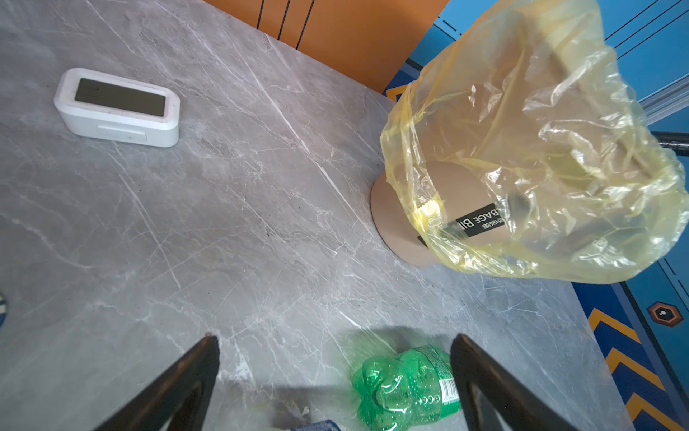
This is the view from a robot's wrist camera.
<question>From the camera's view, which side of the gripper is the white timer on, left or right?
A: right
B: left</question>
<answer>B</answer>
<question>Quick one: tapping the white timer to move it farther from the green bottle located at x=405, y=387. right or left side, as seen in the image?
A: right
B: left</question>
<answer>A</answer>
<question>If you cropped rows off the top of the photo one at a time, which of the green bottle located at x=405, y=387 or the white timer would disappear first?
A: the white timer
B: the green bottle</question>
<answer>A</answer>
